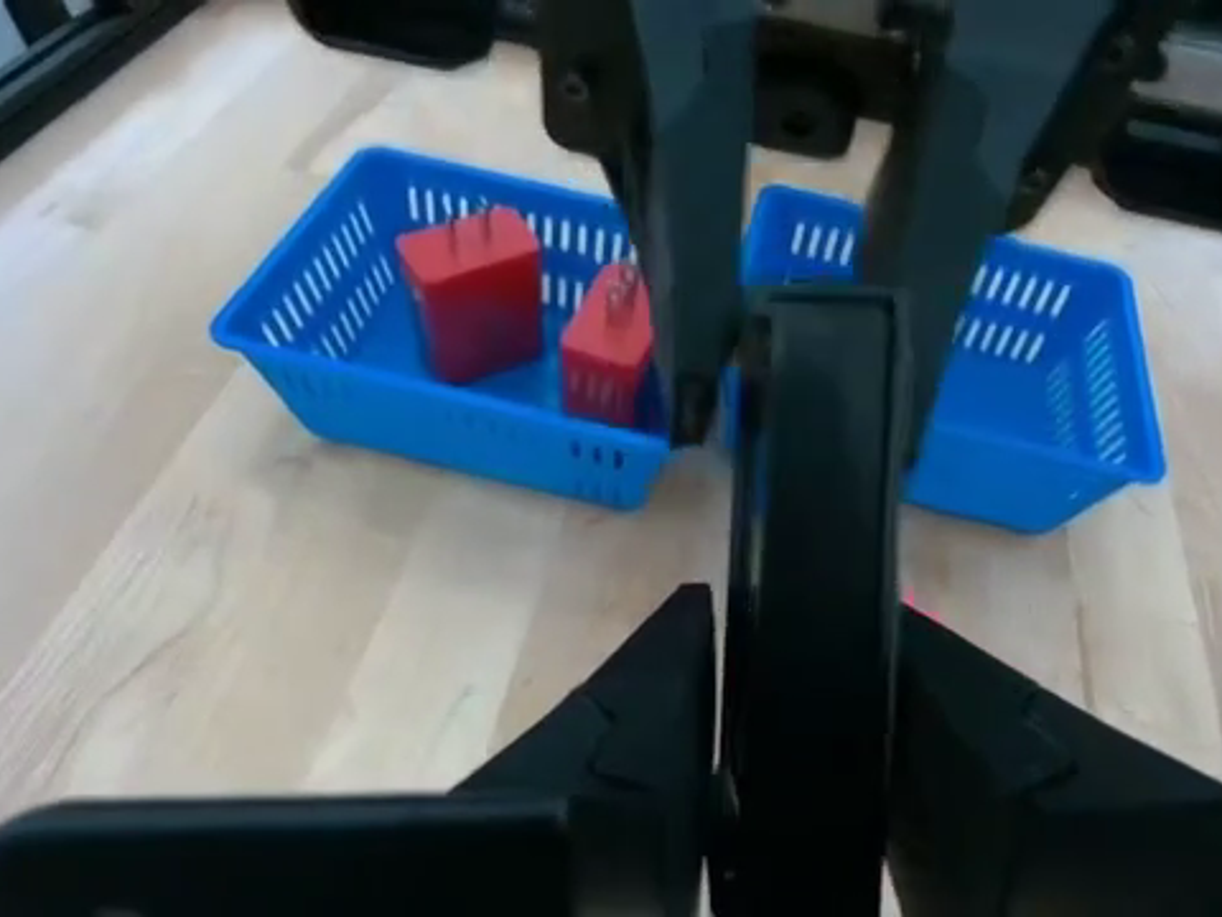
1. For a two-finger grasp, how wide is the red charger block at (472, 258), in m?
0.04 m, roughly.
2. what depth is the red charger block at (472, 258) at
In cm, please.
Depth: 28 cm.
